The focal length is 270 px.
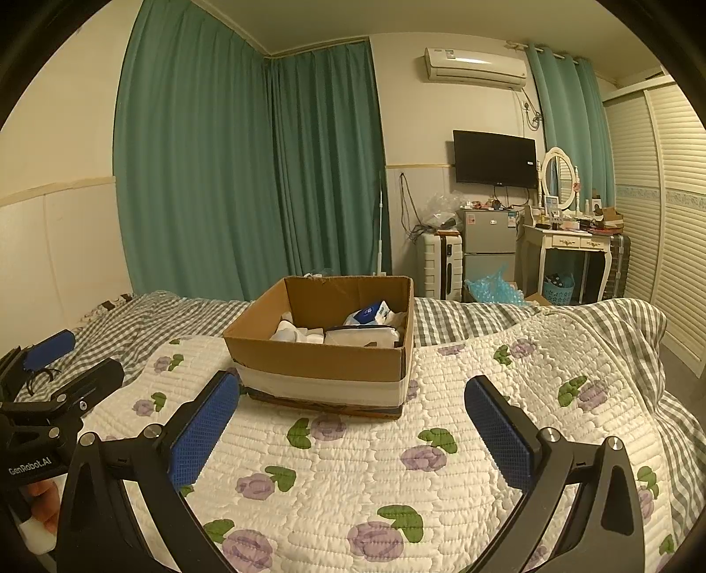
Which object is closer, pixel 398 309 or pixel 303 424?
pixel 303 424

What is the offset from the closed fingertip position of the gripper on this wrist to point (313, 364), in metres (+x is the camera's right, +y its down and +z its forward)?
(-0.040, 0.037, 0.149)

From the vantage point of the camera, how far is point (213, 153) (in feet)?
4.317

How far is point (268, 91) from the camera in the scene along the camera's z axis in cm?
182.7

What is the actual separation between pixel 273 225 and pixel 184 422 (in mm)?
2265

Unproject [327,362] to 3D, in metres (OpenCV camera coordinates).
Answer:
(-0.024, 0.069, 0.274)

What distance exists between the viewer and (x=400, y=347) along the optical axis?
0.257 meters

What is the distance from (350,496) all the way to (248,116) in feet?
7.272

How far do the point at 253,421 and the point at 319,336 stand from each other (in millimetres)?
165

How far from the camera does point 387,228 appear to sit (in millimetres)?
2157

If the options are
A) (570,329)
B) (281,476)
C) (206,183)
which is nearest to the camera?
(281,476)

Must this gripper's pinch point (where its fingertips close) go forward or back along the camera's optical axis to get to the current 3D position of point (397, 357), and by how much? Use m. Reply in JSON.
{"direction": "forward", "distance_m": 0.129}

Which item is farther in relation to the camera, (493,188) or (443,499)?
(493,188)

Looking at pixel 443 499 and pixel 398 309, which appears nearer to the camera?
pixel 443 499

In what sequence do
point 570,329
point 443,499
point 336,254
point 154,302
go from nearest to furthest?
point 443,499 → point 570,329 → point 154,302 → point 336,254

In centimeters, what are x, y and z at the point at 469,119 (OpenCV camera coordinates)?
(94.7, -140.7, 169.4)

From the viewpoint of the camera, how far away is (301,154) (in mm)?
2103

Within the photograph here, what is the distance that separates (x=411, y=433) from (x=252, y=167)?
2010mm

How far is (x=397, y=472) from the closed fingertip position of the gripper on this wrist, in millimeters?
184

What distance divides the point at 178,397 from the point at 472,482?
0.409 m

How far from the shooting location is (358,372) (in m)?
0.273

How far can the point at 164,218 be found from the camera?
1.030 meters

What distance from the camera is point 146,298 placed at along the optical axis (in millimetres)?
728

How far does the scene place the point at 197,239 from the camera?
1.277 meters

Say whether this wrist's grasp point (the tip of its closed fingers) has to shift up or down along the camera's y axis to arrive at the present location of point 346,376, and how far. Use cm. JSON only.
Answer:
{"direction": "down", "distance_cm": 4.9}

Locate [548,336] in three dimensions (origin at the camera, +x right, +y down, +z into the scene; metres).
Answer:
(0.297, 0.062, 0.328)

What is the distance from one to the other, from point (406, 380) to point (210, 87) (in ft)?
6.120
